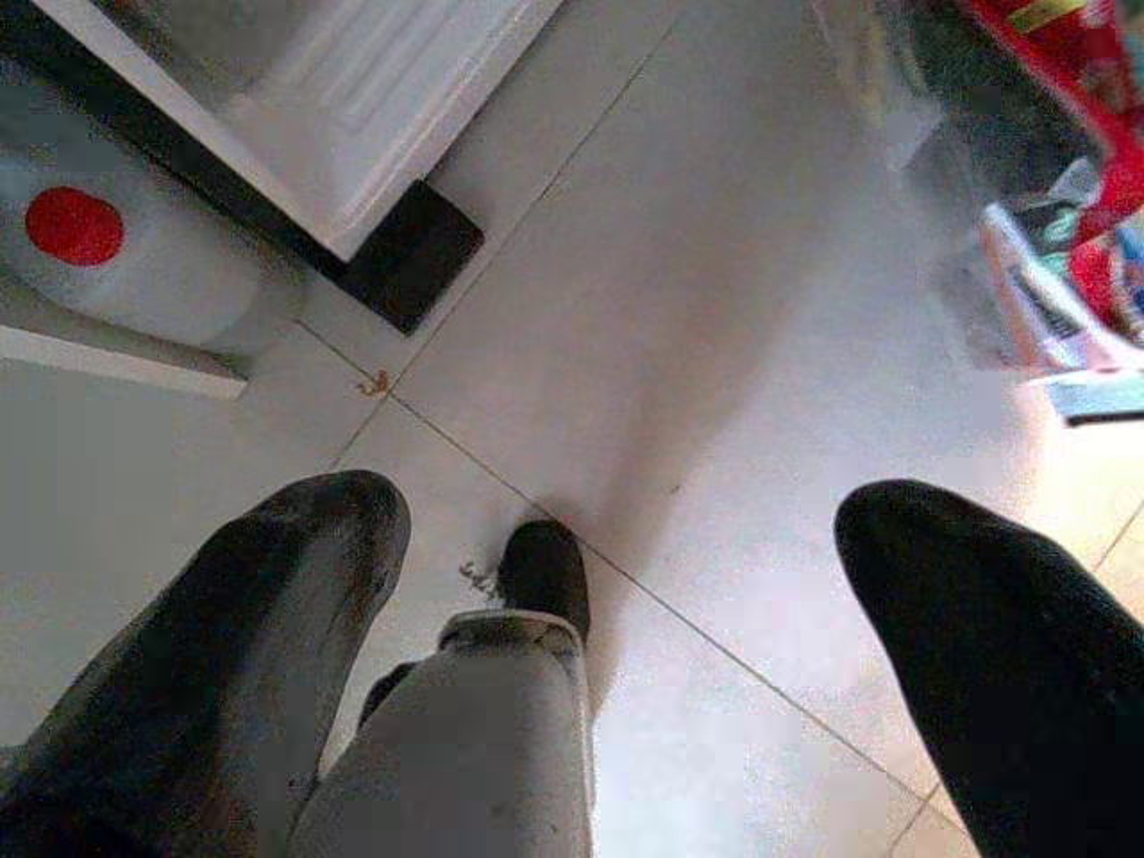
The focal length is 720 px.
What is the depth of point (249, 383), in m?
0.626
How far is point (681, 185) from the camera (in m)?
0.621
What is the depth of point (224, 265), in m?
0.485
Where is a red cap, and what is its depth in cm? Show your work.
Location: (75, 227)
Edge pixels: (60, 259), (89, 193)
Apparent span = √((89 - 60)² + (259 - 193)²) = 72 px
Physical span ≈ 4.0 cm
Depth = focal length × physical span / apparent span = 720 × 4.0 / 72 = 40.0 cm
